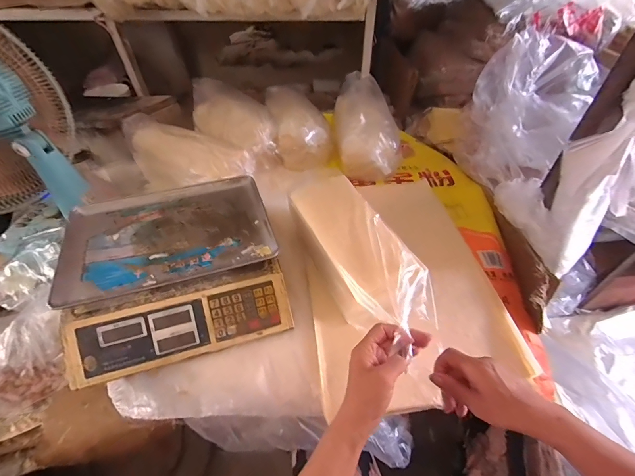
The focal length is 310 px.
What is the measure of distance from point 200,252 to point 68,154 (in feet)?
1.89

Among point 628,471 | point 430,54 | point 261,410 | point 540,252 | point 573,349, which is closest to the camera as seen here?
point 628,471

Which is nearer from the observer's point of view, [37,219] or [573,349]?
[37,219]

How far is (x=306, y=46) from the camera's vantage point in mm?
1403

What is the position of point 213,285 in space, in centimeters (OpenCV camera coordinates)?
(-17.0, 7.8, 50.8)

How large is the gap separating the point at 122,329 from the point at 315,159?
1.897 ft

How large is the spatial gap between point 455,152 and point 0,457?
1.18m

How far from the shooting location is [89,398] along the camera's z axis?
1.693ft

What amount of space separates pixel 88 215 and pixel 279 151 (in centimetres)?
45.1

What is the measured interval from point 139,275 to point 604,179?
738 mm

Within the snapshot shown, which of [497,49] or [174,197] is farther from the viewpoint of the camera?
[497,49]

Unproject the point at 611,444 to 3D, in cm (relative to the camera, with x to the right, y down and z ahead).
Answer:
(30.2, 21.2, 31.8)

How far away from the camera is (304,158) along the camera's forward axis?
32.83 inches

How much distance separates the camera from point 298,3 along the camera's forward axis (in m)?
0.81

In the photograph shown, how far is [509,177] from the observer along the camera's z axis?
75.0 cm

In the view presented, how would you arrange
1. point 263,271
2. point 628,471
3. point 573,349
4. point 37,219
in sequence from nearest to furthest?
point 628,471 → point 263,271 → point 37,219 → point 573,349

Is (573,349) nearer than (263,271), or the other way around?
(263,271)

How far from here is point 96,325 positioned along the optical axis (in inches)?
18.20

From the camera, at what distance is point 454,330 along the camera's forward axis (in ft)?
1.75

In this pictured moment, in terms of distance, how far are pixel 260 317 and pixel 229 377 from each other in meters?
0.10

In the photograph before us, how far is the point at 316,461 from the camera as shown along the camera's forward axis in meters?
0.32

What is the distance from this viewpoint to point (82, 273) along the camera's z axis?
48.2 cm

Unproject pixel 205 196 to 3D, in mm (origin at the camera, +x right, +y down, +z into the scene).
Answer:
(-224, -83, 621)
